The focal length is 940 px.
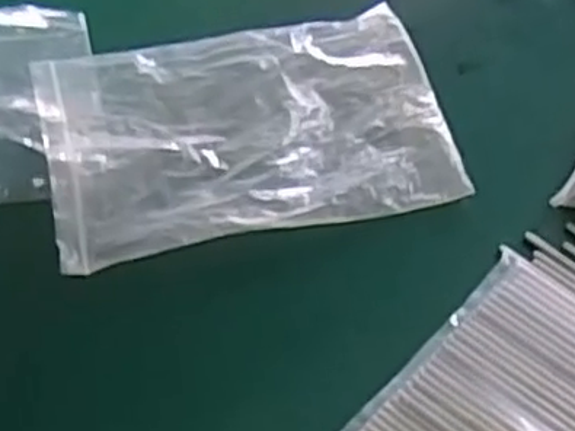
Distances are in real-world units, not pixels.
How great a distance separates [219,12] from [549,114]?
11.18 inches

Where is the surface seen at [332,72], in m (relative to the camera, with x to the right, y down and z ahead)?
(0.035, -0.108, 0.732)

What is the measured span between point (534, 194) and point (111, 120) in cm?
31.5

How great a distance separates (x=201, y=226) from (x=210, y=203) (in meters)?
0.021

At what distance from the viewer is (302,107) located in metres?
0.715

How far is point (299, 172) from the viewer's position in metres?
0.682

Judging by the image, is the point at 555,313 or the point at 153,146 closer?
the point at 555,313

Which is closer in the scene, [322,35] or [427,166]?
[427,166]

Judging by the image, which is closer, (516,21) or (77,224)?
(77,224)

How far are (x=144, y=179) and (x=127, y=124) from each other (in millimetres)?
56

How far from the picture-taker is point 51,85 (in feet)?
2.369

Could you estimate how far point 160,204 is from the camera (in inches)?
26.13

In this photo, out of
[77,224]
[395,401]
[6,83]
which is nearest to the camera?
[395,401]

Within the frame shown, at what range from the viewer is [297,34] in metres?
0.758

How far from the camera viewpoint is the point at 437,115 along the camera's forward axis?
71.4 cm

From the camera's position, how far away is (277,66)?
28.44 inches

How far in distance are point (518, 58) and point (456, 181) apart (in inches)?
5.27

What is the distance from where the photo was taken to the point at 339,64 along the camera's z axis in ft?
2.408

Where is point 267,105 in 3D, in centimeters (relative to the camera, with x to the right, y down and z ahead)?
(-1.5, -8.2, 72.1)

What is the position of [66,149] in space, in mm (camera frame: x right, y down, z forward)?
(-156, -46, 676)

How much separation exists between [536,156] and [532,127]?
0.027 meters

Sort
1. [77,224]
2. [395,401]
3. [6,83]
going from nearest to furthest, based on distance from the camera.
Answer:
[395,401]
[77,224]
[6,83]

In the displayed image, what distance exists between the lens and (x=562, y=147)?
0.689 m
